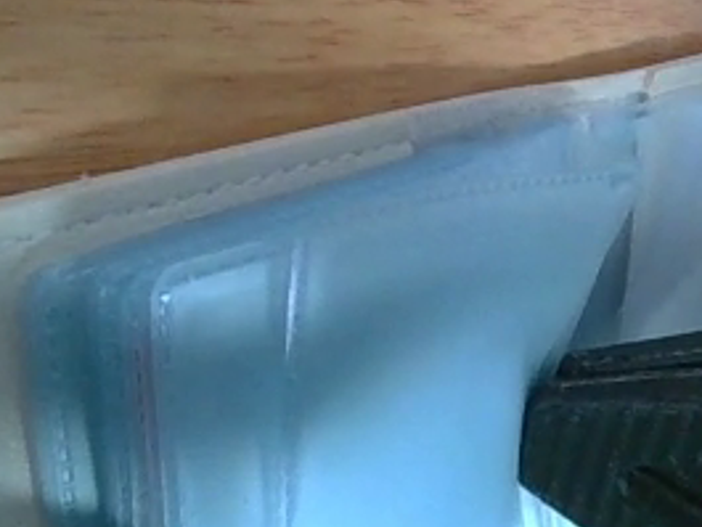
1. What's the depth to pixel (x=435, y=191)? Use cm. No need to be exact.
11 cm
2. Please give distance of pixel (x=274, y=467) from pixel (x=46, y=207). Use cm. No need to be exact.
3 cm
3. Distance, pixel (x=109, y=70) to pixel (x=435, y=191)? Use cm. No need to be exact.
4 cm
